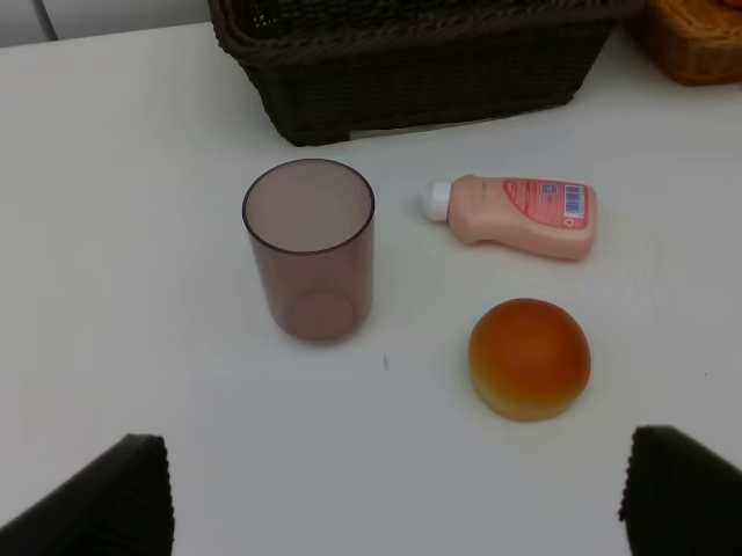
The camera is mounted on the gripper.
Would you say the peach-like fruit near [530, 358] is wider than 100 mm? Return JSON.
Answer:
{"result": false}
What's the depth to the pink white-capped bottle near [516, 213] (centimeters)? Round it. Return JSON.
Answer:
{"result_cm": 45}
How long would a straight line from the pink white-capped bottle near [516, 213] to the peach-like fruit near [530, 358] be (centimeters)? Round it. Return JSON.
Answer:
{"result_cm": 11}
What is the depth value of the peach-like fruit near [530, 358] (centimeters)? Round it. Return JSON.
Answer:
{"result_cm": 38}
